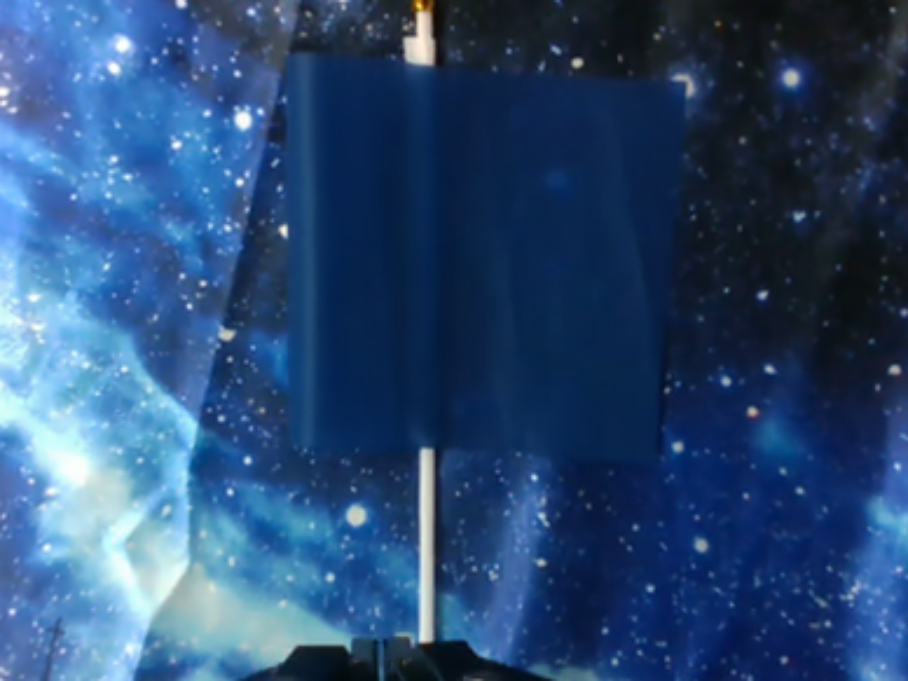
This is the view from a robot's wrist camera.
the blue cloth how wide
[centimetres]
Answer: 13.7 centimetres
From this vantage point, how far off is the blue cloth? [centimetres]
Answer: 38.4 centimetres
